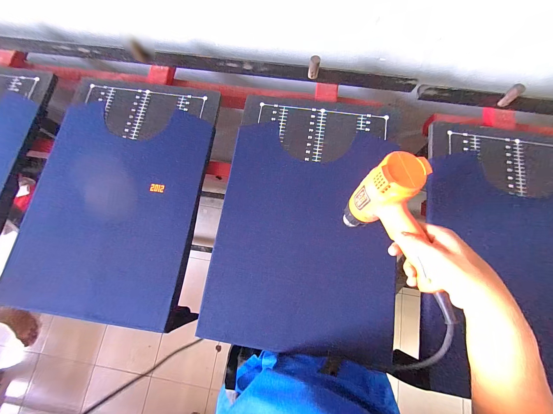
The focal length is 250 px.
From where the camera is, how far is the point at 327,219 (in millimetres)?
565

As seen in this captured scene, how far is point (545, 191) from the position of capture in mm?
596

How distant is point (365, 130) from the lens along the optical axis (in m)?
0.615

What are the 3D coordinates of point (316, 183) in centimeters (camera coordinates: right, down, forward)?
(9.6, -5.7, 58.6)

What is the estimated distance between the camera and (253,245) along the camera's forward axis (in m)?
0.565

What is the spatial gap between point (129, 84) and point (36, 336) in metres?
1.715

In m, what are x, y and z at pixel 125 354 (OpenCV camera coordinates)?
(-0.863, 0.841, 1.403)

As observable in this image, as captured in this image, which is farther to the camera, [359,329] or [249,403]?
[359,329]

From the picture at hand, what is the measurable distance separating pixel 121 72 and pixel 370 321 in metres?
0.966

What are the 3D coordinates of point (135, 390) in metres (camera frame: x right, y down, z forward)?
(-0.821, 1.067, 1.430)

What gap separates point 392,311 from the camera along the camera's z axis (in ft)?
1.643

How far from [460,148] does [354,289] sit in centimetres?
43.9

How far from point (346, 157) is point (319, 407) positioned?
48.9cm

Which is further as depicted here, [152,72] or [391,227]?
[152,72]

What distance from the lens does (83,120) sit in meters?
0.651

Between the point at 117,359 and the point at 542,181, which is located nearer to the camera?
the point at 542,181

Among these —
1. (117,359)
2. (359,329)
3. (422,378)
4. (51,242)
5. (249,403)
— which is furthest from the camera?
(117,359)

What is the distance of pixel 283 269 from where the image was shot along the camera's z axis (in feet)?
1.837

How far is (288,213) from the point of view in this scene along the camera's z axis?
1.905 feet

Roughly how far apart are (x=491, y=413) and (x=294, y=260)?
366mm

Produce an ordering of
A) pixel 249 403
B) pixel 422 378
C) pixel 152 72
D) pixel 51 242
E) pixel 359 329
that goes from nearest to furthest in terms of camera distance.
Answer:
1. pixel 249 403
2. pixel 422 378
3. pixel 359 329
4. pixel 51 242
5. pixel 152 72

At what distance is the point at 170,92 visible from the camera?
66.5cm

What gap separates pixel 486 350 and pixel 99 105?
3.045 ft
